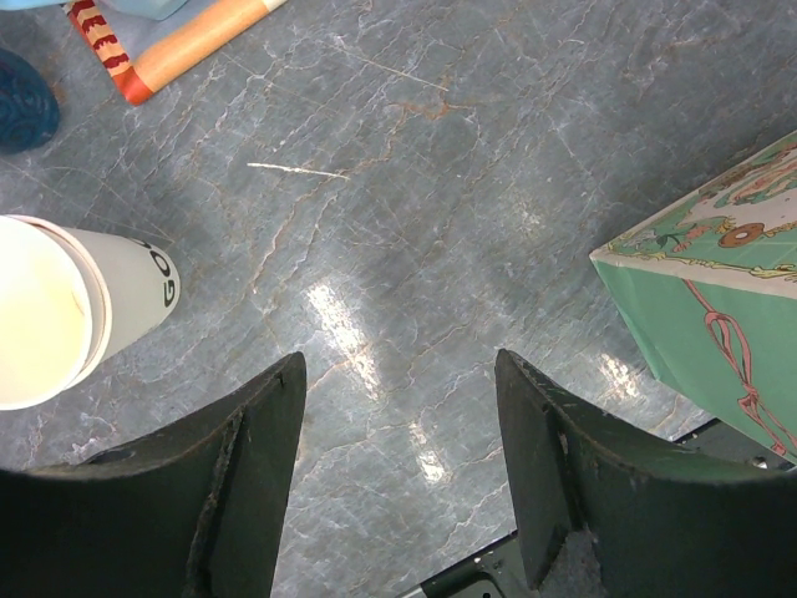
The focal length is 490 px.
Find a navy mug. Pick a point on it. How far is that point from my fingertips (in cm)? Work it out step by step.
Where the fingertips would meet: at (400, 362), depth ≈ 14.9 cm
Navy mug: at (29, 106), depth ≈ 29.1 cm
Ahead = object depth − fingertip depth = 29.1 − 14.9 = 14.2 cm
Right of the fingertips ≈ -22.5 cm
Down from the fingertips ≈ -13.6 cm
Straight-line distance = √(ahead² + right² + down²) = √(14.2² + (-22.5)² + (-13.6)²) = 29.9 cm
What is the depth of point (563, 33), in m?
0.325
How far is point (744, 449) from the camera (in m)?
0.367
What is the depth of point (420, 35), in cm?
32.3
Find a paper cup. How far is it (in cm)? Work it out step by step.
Location: (45, 304)
Edges: (46, 236), (46, 400)
Apparent size = 400 − 236 = 164 px
Actual size ≈ 7.6 cm
Distance from the camera = focal length × actual size / apparent size = 490 × 7.6 / 164 = 22.7 cm
